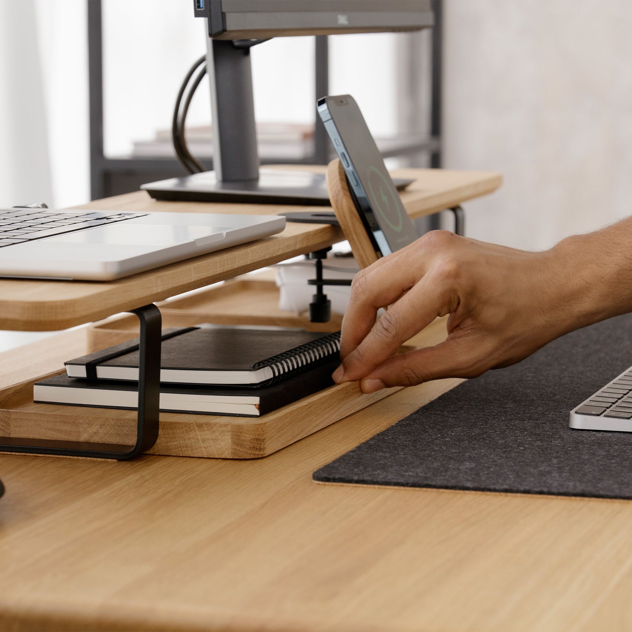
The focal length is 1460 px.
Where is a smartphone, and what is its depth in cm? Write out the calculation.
Location: (367, 175)
Endpoints: (332, 96), (399, 248)
Apparent size = sqrt((399 - 332)**2 + (248 - 96)**2) = 166 px
Real size ~ 13.0 cm
Distance from the camera = focal length * real size / apparent size = 1460 * 13.0 / 166 = 114.3 cm
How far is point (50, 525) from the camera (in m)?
0.858
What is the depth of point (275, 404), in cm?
98.0
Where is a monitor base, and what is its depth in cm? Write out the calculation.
Location: (250, 188)
Endpoints: (142, 188), (411, 180)
Apparent size = sqrt((411 - 142)**2 + (188 - 180)**2) = 269 px
Real size ~ 23.2 cm
Distance from the camera = focal length * real size / apparent size = 1460 * 23.2 / 269 = 125.9 cm
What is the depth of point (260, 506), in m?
0.879
